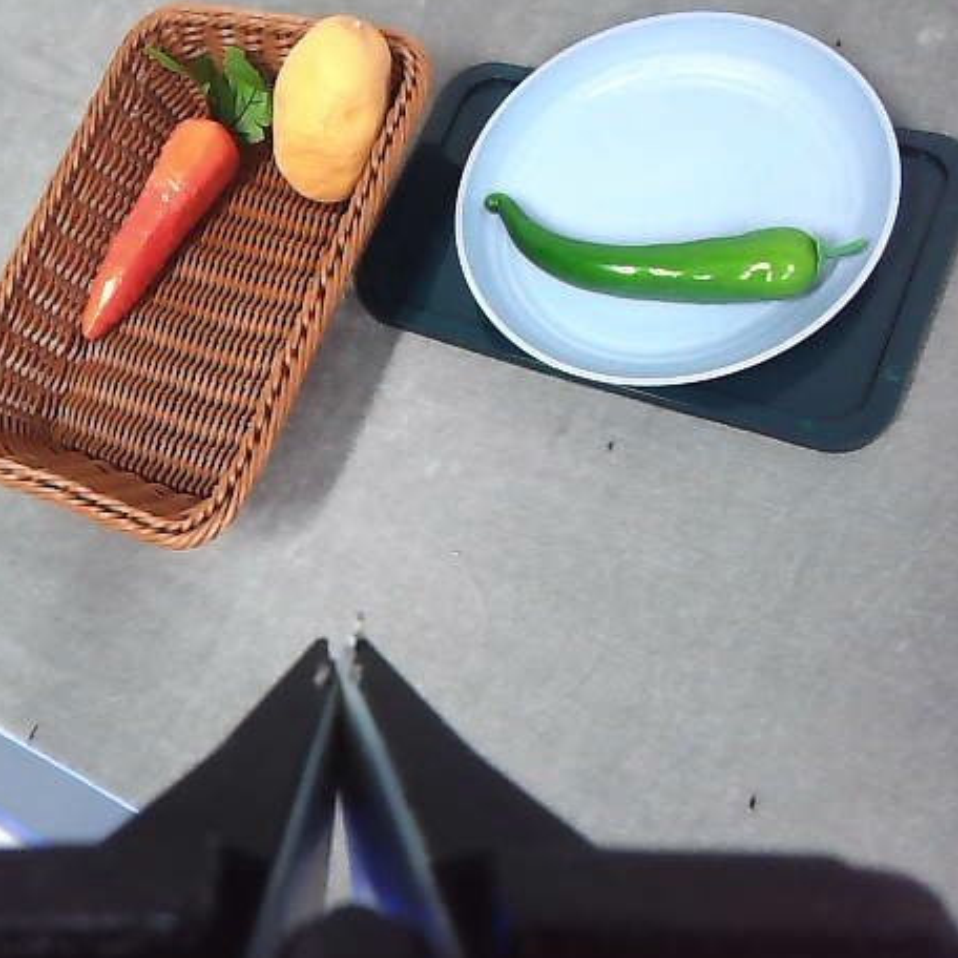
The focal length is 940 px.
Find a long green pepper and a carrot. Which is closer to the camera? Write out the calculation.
Long green pepper: at (765, 263), depth: about 41.7 cm
Carrot: at (200, 156), depth: about 51.5 cm
Comparison: 41.7 < 51.5
Answer: long green pepper
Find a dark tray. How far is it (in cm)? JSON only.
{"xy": [824, 398], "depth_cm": 42.2}
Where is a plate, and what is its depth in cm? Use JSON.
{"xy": [675, 127], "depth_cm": 47.8}
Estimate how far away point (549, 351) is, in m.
0.452
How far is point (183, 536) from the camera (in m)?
0.417
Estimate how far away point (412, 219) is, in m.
0.519
